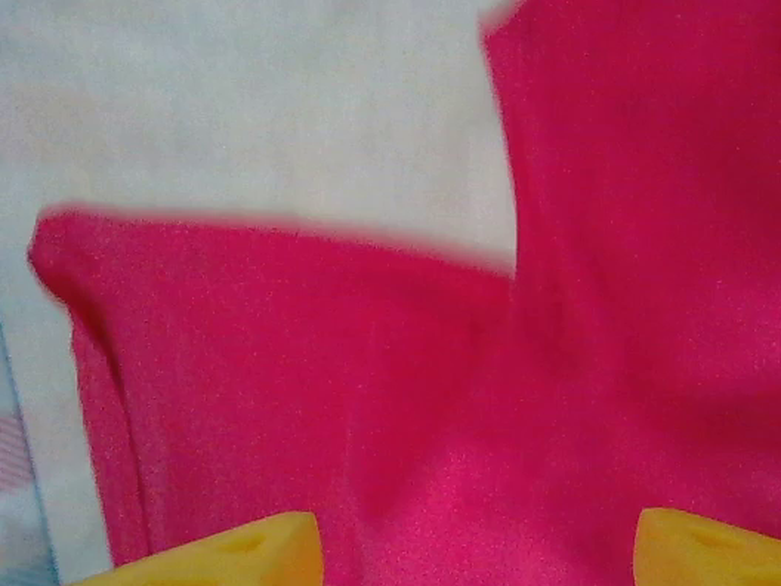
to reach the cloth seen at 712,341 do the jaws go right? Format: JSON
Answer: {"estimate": true}
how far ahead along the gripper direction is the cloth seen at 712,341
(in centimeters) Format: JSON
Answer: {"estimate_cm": 8.3}
